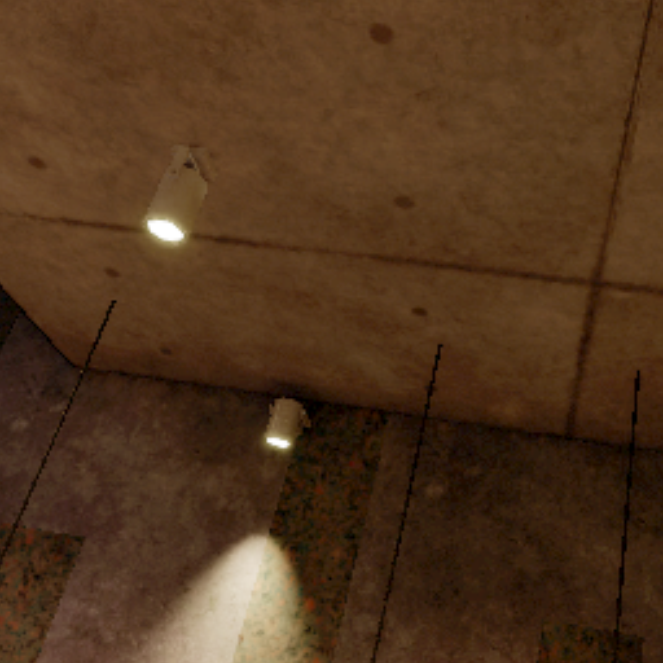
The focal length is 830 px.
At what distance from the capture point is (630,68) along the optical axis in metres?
2.33

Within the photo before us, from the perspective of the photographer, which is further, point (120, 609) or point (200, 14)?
point (120, 609)

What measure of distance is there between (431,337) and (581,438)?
119cm

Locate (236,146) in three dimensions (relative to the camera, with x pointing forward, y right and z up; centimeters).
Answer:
(309, -32, 66)

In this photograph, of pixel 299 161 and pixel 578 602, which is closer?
pixel 299 161

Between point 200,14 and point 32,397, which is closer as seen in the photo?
point 200,14

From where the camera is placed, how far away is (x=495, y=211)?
3.01 meters

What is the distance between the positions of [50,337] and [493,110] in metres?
3.26

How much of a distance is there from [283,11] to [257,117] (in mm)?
481

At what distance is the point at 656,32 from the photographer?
2.21 meters

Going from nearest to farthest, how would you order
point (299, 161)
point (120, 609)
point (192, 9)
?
point (192, 9) < point (299, 161) < point (120, 609)

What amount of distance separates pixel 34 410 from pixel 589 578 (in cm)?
335

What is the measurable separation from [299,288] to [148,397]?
5.50ft

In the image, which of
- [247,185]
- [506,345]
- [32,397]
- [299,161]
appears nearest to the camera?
[299,161]

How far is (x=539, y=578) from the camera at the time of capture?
411 cm

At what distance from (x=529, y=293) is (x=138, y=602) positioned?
263cm

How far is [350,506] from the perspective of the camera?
14.8 ft

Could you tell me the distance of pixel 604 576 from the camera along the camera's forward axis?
4.05 meters

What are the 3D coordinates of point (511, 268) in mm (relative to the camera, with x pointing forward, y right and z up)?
(3274, 734, 247)

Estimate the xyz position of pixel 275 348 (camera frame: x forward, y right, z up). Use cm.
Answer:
(440, -27, -10)

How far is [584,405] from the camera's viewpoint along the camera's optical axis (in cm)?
409

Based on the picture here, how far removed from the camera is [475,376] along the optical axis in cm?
412

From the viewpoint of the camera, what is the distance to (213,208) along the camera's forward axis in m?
3.46
